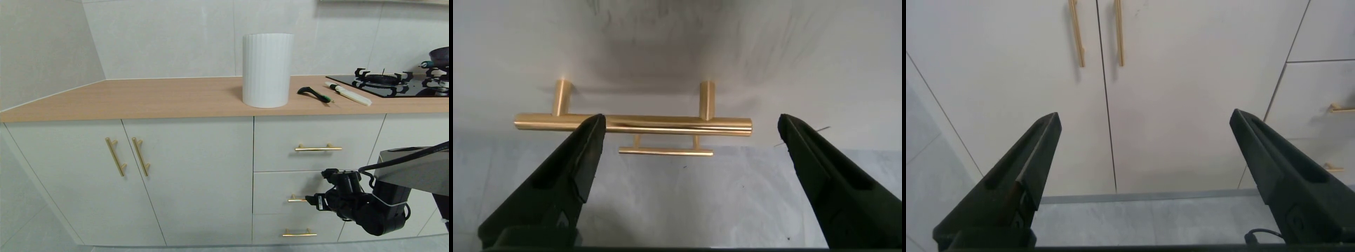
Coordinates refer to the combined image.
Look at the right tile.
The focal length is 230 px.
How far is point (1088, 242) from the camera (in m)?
0.746
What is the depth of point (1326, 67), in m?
0.512
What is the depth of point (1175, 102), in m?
0.559
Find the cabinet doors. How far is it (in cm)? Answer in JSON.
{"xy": [1187, 104], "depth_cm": 56.2}
